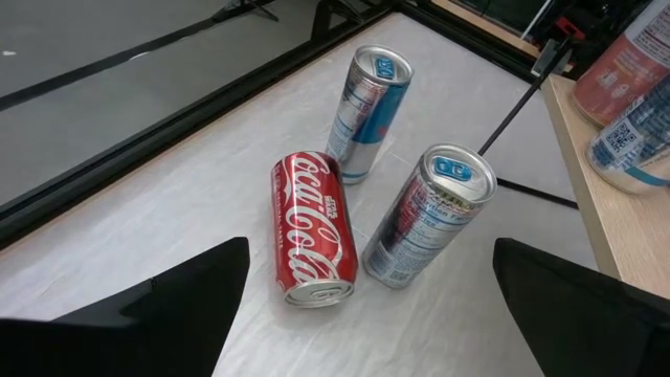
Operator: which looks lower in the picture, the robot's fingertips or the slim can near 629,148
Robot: The robot's fingertips.
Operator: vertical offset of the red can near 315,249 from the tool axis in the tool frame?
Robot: 6.5 centimeters down.
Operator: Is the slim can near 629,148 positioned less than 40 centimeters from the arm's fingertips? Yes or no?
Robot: Yes.
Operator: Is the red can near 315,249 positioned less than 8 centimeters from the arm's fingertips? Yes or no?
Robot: No.
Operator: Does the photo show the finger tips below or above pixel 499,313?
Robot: Above.
